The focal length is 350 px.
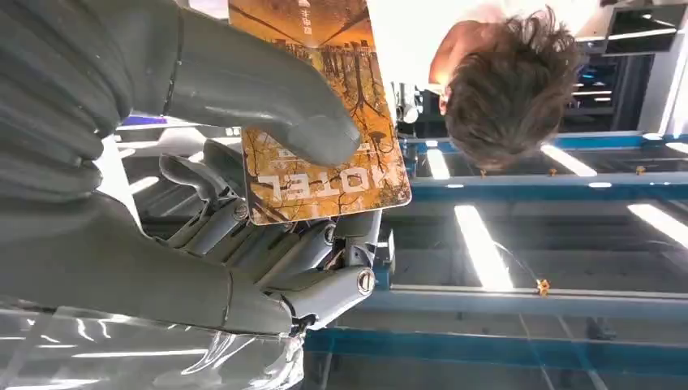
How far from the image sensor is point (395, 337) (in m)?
2.105

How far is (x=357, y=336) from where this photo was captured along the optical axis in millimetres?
2152

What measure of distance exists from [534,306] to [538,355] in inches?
12.85

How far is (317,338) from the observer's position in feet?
7.246

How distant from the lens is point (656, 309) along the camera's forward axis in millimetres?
2132

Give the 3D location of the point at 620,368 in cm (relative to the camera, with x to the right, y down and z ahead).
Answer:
(155.3, 96.4, 195.9)

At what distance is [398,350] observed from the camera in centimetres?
210.1

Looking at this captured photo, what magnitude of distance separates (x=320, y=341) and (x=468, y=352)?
889mm

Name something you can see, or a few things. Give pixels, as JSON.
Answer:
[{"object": "orange-brown card", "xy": [346, 175]}]

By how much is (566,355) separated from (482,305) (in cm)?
51.6

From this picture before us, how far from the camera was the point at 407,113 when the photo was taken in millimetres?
1991

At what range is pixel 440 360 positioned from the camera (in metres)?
2.061

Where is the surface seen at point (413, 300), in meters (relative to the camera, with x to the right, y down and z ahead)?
(0.463, 0.692, 2.360)

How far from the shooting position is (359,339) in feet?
7.046
